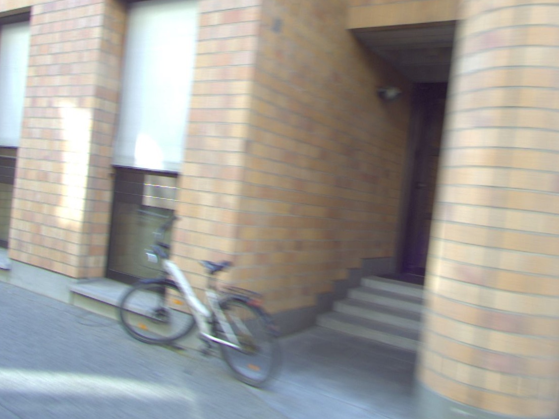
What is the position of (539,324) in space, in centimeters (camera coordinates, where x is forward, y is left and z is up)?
(300, -164, -70)

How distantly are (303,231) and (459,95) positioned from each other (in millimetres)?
2437

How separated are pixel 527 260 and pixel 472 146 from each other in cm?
80

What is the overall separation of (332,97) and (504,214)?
2.99 metres

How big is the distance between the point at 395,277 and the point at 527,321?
422 cm

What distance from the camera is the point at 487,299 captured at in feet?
10.2

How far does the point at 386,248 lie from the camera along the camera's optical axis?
738cm

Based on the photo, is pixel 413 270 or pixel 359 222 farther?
pixel 413 270

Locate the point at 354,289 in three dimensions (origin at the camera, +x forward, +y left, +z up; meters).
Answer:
(6.53, -1.00, -1.02)

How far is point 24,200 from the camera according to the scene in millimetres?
6542

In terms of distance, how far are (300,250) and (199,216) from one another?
1.25 metres

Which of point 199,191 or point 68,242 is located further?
point 68,242

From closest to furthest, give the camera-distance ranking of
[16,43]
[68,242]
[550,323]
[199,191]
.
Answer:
[550,323]
[199,191]
[68,242]
[16,43]

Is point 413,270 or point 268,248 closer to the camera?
point 268,248

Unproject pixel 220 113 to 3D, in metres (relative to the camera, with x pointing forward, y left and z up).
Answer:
(4.66, 0.53, 0.85)

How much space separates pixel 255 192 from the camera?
471 cm

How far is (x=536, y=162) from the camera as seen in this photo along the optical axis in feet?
9.84

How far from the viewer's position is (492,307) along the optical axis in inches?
121

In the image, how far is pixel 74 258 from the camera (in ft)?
19.3

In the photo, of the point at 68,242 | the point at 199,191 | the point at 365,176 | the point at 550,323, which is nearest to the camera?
the point at 550,323

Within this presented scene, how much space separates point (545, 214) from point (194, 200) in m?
3.04

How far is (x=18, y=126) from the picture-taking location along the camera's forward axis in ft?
24.0

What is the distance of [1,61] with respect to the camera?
767 centimetres
